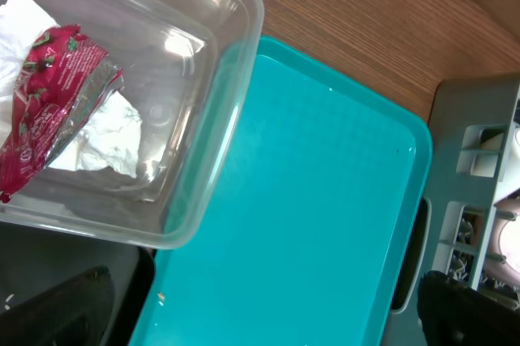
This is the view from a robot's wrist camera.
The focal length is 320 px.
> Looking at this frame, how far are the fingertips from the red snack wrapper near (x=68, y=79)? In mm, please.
200 mm
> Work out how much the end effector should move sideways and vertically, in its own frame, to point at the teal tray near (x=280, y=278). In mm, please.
14 mm right, 195 mm down
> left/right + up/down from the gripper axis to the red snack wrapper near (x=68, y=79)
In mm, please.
133 mm left, 34 mm up
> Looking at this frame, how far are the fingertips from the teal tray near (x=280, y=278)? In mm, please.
277 mm
